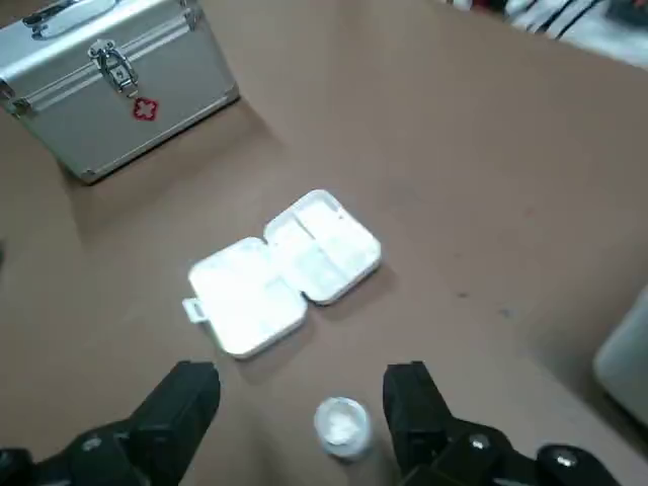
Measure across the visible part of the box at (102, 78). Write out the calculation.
True size ≈ 24.1 cm
Endpoints: (19, 119), (209, 26)
Size in the image = sqrt((209 - 19)^2 + (119 - 26)^2) = 212 px
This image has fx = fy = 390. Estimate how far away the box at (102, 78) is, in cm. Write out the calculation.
Depth = focal length * true size / size in the image = 390 * 24.1 / 212 = 44.3 cm
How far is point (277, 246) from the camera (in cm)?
37.2
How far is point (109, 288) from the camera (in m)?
0.410
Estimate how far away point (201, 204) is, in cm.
45.3
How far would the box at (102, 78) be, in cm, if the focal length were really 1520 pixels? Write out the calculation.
Depth = focal length * true size / size in the image = 1520 * 24.1 / 212 = 172.8 cm
